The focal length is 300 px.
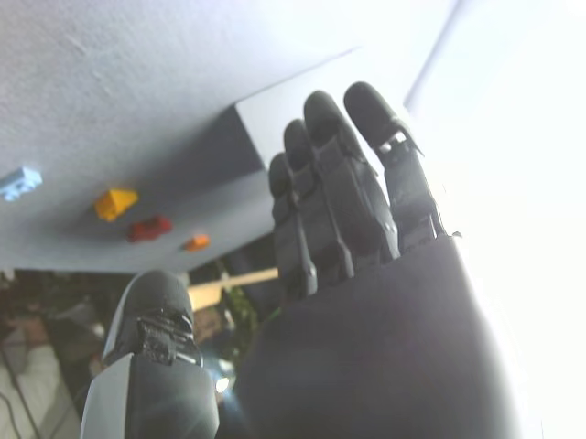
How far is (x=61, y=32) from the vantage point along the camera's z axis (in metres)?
0.162

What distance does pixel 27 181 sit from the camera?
241mm

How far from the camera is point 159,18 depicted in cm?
18.1

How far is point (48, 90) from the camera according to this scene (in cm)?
18.9

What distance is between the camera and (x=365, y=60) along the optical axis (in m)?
0.293

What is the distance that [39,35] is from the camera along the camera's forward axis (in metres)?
0.158

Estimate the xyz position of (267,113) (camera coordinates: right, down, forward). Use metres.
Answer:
(-0.043, -0.112, 0.283)

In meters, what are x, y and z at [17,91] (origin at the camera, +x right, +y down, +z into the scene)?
(-0.183, -0.088, 0.180)

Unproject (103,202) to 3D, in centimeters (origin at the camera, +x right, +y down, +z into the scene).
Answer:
(-23.1, -3.4, 33.1)

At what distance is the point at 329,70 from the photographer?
0.290 metres

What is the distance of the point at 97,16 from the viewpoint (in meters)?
0.164

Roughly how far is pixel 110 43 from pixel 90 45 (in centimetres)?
1.1

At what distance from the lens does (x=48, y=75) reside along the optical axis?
0.180m
